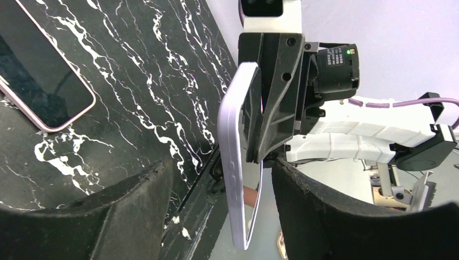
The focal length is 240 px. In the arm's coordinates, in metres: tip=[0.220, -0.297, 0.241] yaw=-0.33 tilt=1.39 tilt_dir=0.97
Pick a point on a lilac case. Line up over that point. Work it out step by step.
Lilac case: at (228, 122)
Spot straight below the gripper: (221, 160)
Gap right in the picture: about -0.021 m, after correcting for the viewing angle (in raw pixels, the point is right of the landing spot)
Gap up in the picture: about 0.014 m
Picture right, in the arm's axes = (cos(yaw), sin(yaw)) = (cos(-0.33), sin(-0.33)) = (0.946, -0.324)
Picture up, in the arm's axes = (-sin(yaw), cos(yaw)) = (0.324, 0.946)
Move = gap right * picture right + gap up * picture up = -0.021 * (0.946, -0.324) + 0.014 * (0.324, 0.946) = (-0.015, 0.020) m
Target = tip + move = (0.220, -0.297) + (-0.015, 0.020) = (0.205, -0.277) m
Length of the move = sqrt((-0.015)^2 + 0.020^2) = 0.025 m
Lined up before moving (within 0.02 m)? 0.025 >= 0.02, so no
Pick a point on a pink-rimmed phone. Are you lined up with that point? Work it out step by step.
Pink-rimmed phone: at (43, 86)
Spot straight below the gripper: (221, 160)
Gap right in the picture: about -0.048 m
Gap up in the picture: about 0.103 m
Picture right, in the arm's axes = (cos(yaw), sin(yaw)) = (cos(-0.33), sin(-0.33)) = (0.946, -0.324)
Picture up, in the arm's axes = (-sin(yaw), cos(yaw)) = (0.324, 0.946)
Move = gap right * picture right + gap up * picture up = -0.048 * (0.946, -0.324) + 0.103 * (0.324, 0.946) = (-0.012, 0.113) m
Target = tip + move = (0.220, -0.297) + (-0.012, 0.113) = (0.208, -0.184) m
Length of the move = sqrt((-0.012)^2 + 0.113^2) = 0.114 m
Lined up (within 0.02 m)? 0.114 >= 0.02, so no
